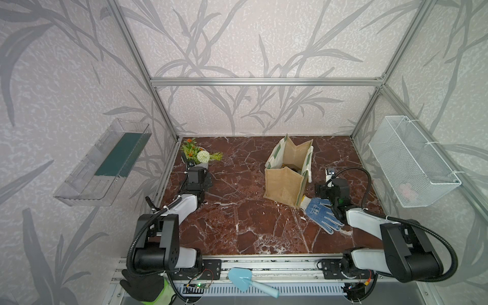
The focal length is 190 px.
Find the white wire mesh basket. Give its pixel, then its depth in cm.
(408, 173), 80.7 cm
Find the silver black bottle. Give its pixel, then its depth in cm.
(153, 208), 74.5 cm
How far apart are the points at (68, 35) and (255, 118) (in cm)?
84.0
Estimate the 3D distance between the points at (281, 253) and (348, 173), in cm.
57.4
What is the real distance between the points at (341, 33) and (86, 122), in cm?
104.9
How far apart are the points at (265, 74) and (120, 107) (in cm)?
67.3
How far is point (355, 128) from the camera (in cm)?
121.6
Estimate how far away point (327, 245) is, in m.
0.81
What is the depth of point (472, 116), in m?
0.59
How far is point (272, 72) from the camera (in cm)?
94.8
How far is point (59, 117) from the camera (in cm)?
54.2
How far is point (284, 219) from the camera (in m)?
0.89
